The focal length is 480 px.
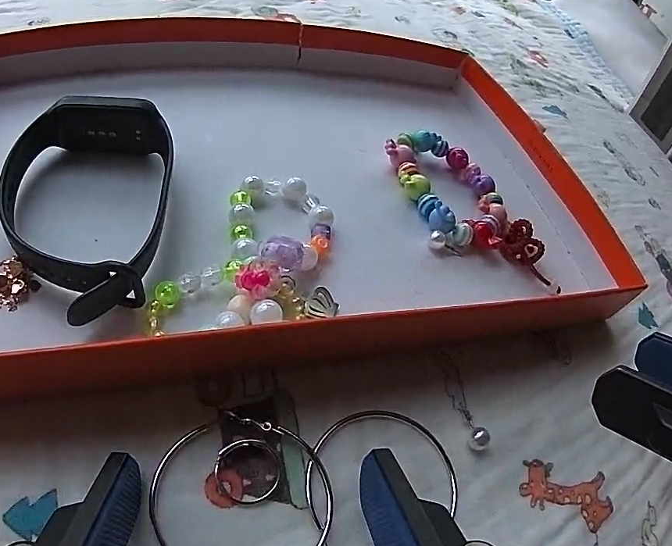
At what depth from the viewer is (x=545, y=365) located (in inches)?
7.12

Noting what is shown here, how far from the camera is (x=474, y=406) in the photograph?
0.519 feet

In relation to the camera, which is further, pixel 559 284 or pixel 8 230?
pixel 559 284

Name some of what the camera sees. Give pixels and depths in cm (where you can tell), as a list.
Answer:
- black wristband (38,183): 16.2 cm
- orange tray (171,358): 11.6 cm
- candy bead bracelet (452,198)
- pale bead bracelet (277,261)
- pearl drop earring (480,438): 14.6 cm
- small ring (245,476)

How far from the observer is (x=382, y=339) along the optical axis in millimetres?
145

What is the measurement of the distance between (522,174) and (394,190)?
9.7cm

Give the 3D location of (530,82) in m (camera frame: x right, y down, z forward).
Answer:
(0.176, -0.170, 0.377)

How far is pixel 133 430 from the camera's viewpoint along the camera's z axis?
0.119m

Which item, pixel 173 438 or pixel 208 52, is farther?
pixel 208 52

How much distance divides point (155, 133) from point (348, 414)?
0.417ft

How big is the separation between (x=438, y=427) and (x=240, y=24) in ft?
0.725

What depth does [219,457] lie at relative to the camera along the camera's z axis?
12.1 centimetres

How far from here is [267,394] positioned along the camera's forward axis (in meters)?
0.138

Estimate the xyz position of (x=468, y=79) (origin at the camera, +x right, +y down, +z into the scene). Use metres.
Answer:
(0.091, -0.129, 0.294)

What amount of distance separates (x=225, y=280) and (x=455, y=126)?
0.184 meters

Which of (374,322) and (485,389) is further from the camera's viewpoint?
(485,389)

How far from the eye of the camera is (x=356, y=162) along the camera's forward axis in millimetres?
220

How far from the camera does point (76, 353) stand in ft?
0.326
